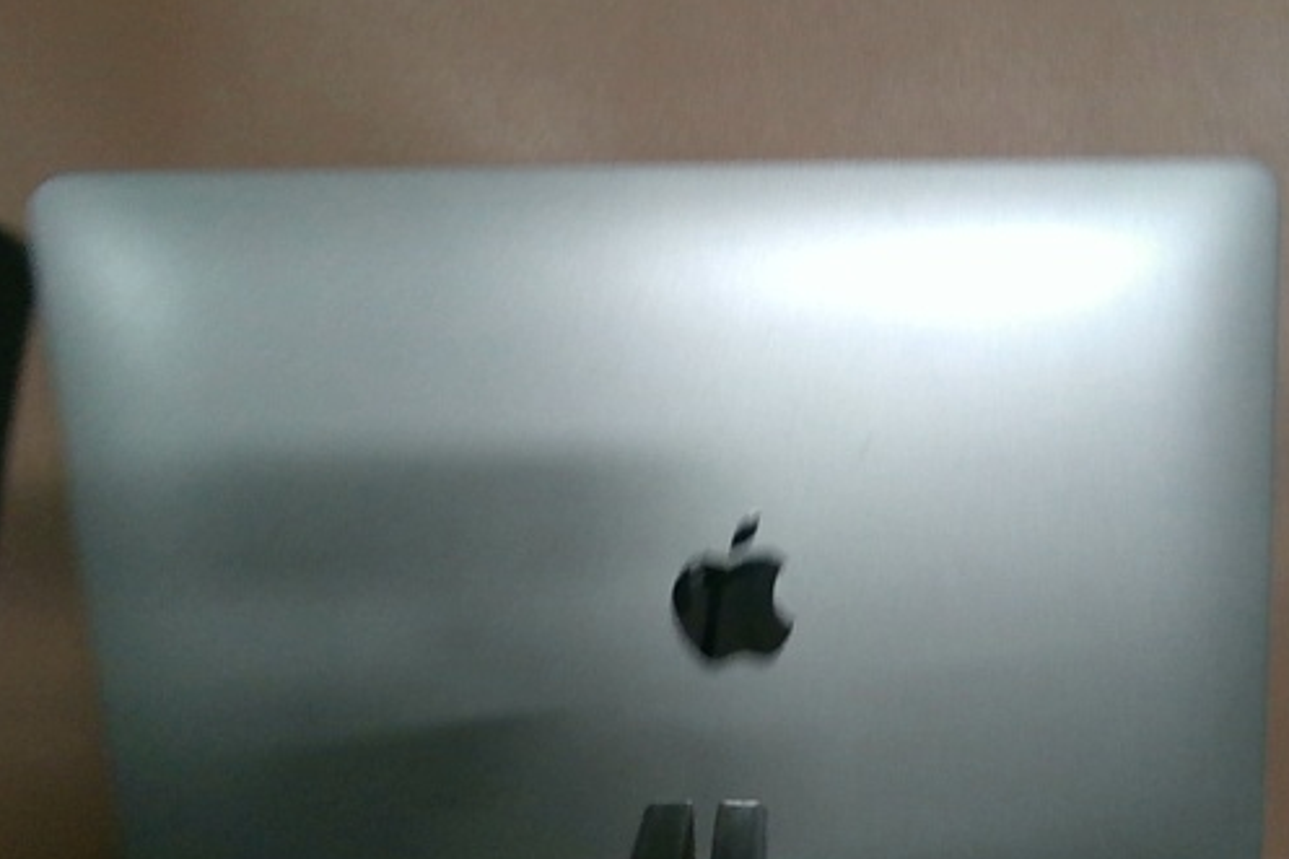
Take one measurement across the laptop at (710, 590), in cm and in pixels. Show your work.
Physical size ~ 30.3 cm
Edges: (90, 601), (1267, 582)
Size in the image = sqrt((1267 - 90)**2 + (601 - 582)**2) = 1177 px
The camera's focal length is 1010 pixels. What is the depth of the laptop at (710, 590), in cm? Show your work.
Depth = focal length * physical size / size in the image = 1010 * 30.3 / 1177 = 26.0 cm
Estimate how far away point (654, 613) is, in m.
0.26
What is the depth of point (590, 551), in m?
0.25
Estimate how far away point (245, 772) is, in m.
0.24
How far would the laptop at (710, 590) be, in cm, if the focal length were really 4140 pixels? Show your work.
Depth = focal length * physical size / size in the image = 4140 * 30.3 / 1177 = 106.6 cm
